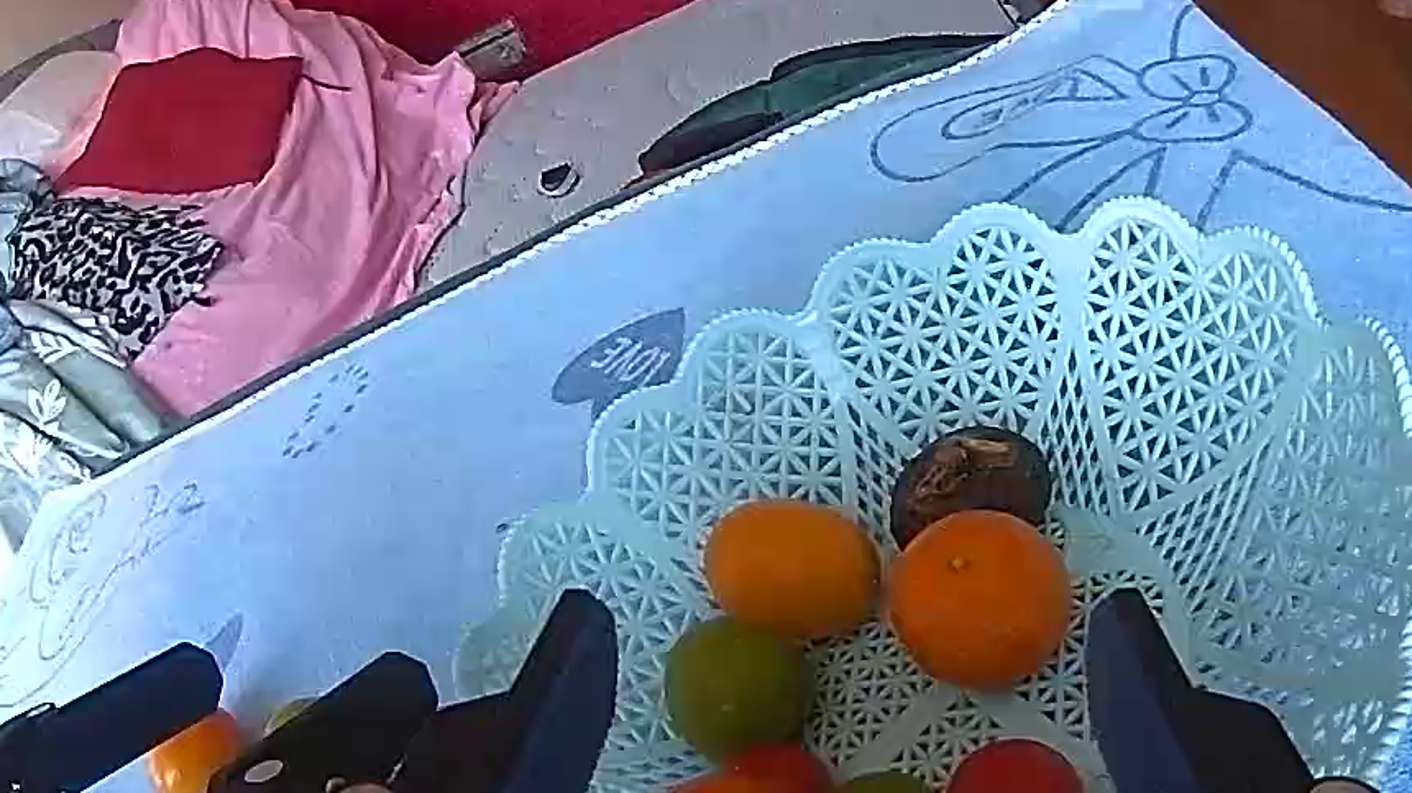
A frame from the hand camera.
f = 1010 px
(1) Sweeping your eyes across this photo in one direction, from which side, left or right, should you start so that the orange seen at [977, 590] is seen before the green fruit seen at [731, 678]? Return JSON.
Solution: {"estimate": "right"}
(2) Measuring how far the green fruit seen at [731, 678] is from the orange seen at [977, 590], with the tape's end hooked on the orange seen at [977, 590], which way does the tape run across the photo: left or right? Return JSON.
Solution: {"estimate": "left"}
